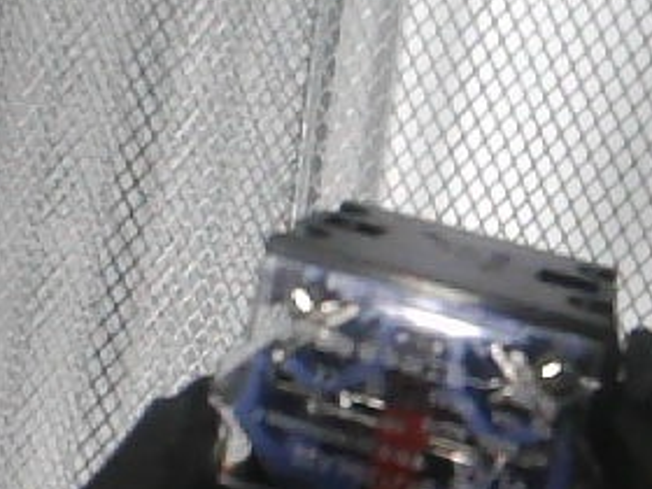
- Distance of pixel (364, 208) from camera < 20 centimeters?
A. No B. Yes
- B. Yes
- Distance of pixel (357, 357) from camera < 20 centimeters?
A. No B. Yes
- B. Yes
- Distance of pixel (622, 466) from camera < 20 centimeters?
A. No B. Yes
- B. Yes
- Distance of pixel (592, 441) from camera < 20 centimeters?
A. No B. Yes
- B. Yes
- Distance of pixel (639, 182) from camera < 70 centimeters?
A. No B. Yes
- B. Yes
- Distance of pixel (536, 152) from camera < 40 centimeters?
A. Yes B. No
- A. Yes
